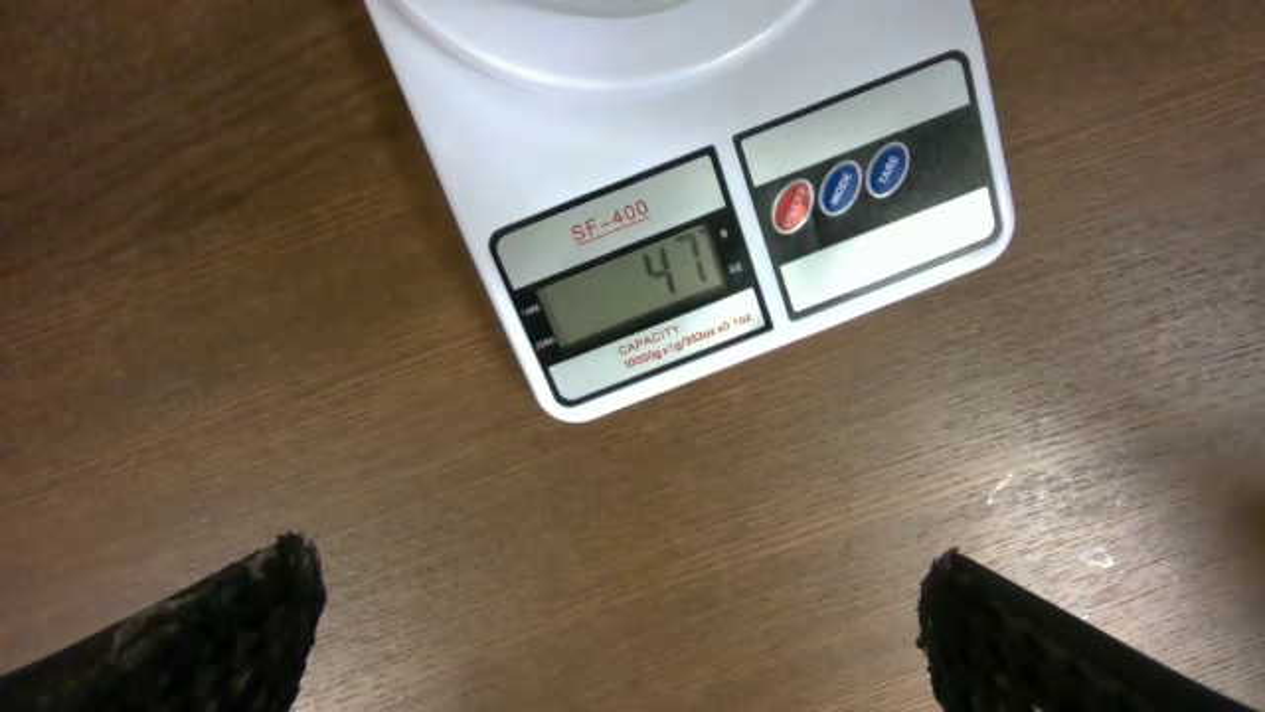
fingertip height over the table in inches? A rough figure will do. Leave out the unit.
5

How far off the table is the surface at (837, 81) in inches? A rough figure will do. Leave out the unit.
1

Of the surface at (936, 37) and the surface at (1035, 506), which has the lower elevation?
surface at (1035, 506)

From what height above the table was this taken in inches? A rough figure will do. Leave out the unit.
8

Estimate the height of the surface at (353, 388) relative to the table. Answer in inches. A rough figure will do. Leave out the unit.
0

